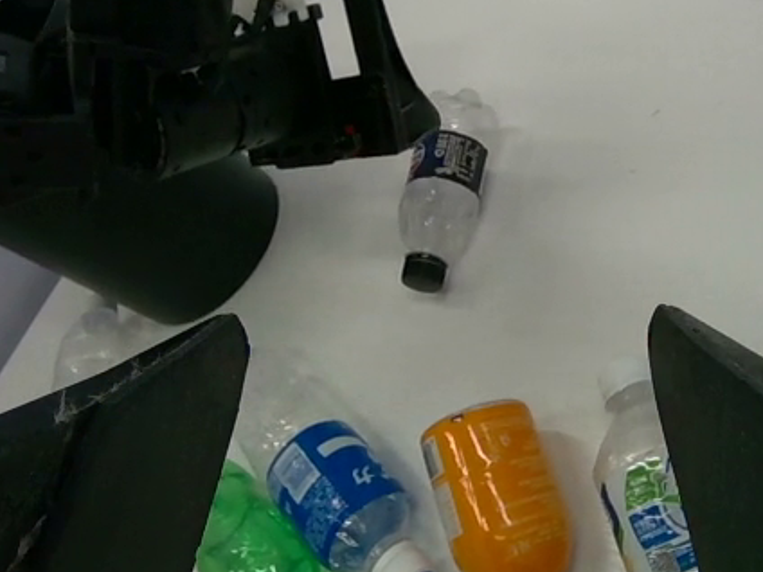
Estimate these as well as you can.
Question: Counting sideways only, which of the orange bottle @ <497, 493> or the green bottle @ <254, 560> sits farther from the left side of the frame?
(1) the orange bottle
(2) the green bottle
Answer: (1)

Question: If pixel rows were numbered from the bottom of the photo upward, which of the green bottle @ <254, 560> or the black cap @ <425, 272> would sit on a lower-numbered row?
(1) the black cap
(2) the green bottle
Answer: (2)

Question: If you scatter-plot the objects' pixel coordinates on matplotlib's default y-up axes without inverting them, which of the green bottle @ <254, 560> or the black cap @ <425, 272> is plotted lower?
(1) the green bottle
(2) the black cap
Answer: (2)

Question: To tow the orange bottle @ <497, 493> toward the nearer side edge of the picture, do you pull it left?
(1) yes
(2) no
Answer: (2)

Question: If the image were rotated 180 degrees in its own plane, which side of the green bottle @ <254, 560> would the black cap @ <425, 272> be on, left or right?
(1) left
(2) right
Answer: (1)

